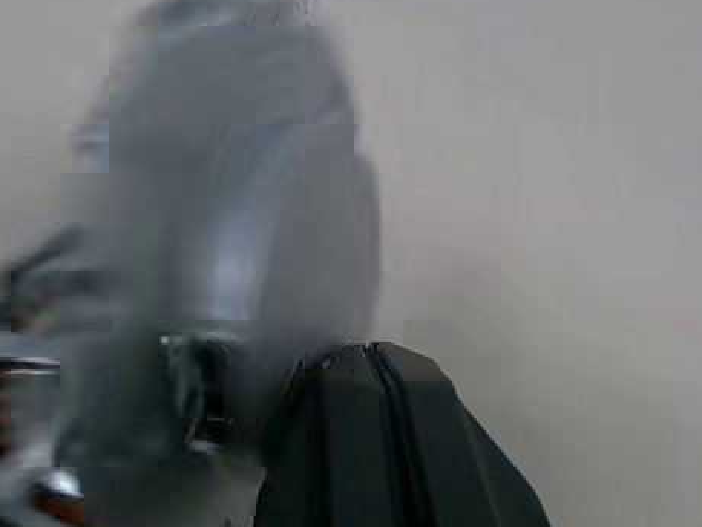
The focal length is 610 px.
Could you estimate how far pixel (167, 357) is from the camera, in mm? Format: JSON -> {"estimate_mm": 73}
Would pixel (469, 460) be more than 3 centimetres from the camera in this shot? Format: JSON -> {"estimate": true}
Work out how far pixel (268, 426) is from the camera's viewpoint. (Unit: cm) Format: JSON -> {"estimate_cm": 7.6}
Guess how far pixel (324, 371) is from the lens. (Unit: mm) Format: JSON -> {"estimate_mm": 73}
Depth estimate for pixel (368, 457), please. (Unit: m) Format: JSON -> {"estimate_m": 0.064}
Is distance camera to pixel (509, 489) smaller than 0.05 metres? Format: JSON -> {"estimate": false}
